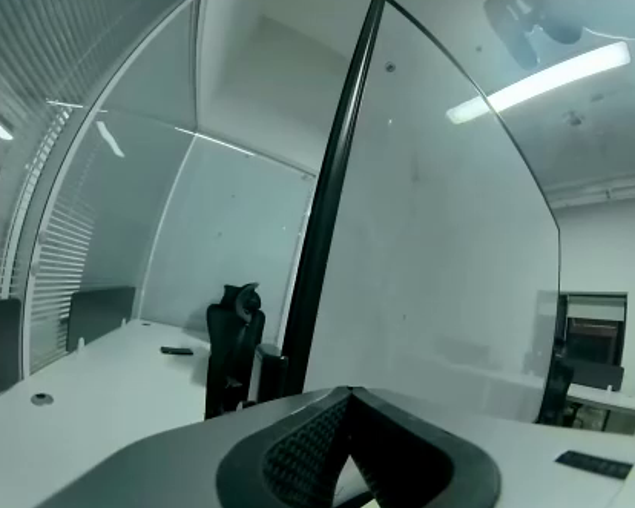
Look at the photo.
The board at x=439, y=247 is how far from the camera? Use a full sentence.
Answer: The board at x=439, y=247 lies at roughly 267 millimetres from the camera.
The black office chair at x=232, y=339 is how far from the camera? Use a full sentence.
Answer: The black office chair at x=232, y=339 lies at roughly 1189 millimetres from the camera.
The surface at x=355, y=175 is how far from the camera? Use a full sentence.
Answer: The surface at x=355, y=175 lies at roughly 213 millimetres from the camera.
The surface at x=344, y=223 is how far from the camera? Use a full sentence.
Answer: The surface at x=344, y=223 lies at roughly 203 millimetres from the camera.
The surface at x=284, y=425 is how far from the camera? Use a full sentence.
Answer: The surface at x=284, y=425 lies at roughly 71 millimetres from the camera.
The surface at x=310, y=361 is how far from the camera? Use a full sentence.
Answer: The surface at x=310, y=361 lies at roughly 178 millimetres from the camera.
